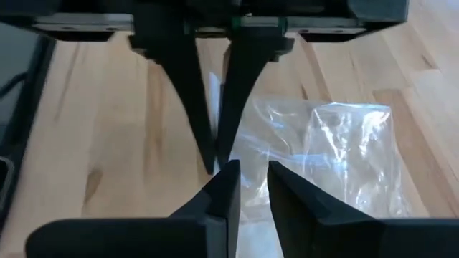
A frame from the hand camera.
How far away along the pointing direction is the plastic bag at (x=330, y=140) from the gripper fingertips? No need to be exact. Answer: Approx. 9 cm.
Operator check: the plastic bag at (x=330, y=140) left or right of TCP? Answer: Right, no doubt.
